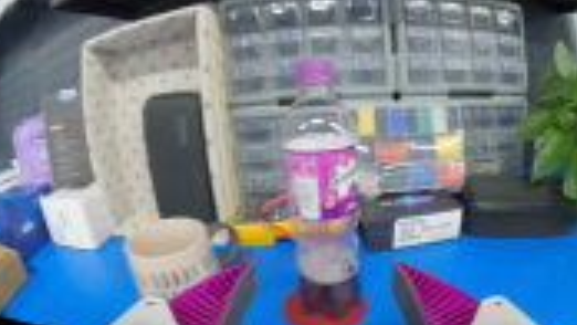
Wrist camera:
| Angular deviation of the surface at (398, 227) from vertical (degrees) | 0 |
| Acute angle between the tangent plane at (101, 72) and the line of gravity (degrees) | 4 |
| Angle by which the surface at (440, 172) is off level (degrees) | 76 |
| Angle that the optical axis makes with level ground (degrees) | 15 |
